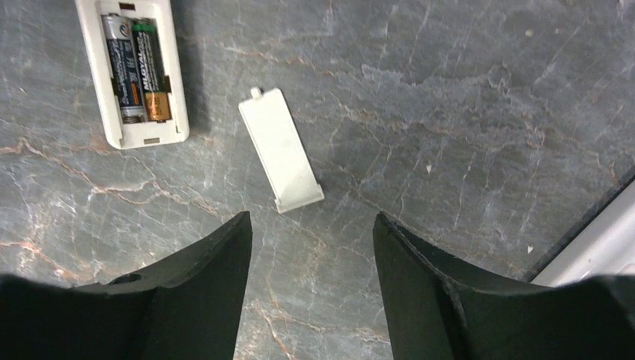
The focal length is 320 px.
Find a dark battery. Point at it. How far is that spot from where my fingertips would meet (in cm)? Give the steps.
Where the fingertips would meet: at (312, 217), depth ~ 15.0 cm
Dark battery: at (144, 30), depth ~ 14.6 cm
Ahead = object depth - fingertip depth = 14.6 - 15.0 = -0.4 cm
Right of the fingertips ~ -7.7 cm
Down from the fingertips ~ -8.5 cm
Distance = sqrt(ahead**2 + right**2 + down**2) = sqrt((-0.4)**2 + (-7.7)**2 + (-8.5)**2) = 11.5 cm
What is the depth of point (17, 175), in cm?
19.0
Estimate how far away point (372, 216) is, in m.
0.18
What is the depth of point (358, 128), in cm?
16.6
